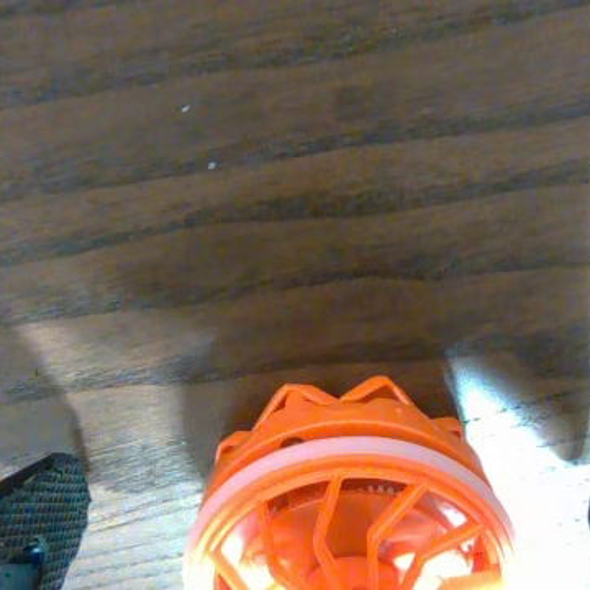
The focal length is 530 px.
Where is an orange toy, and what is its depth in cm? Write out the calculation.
Position in the image: (351, 490)
Edges: (210, 483), (487, 483)
Span in pixels = 487 − 210 = 277 px
Actual span ≈ 4.1 cm
Distance from the camera = focal length × actual span ÷ span in pixels = 530 × 4.1 ÷ 277 = 7.8 cm
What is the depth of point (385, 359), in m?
0.094
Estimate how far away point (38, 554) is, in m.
0.084
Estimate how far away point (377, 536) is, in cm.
7.4
